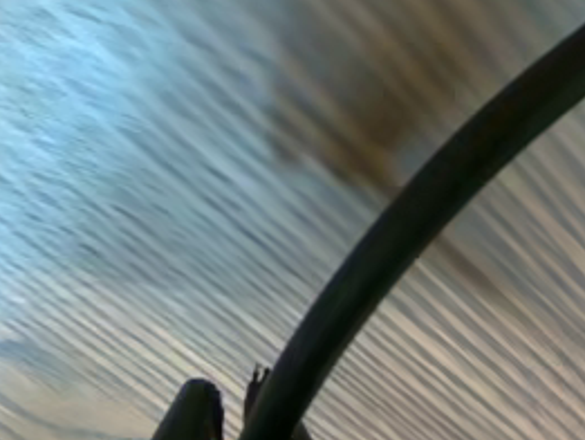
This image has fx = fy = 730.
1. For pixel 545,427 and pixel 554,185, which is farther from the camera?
pixel 545,427
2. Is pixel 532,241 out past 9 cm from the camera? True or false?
true
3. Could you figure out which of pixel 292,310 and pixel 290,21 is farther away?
pixel 292,310
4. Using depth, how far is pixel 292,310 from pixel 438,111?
approximately 4.7 cm
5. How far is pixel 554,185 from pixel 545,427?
approximately 5.6 cm
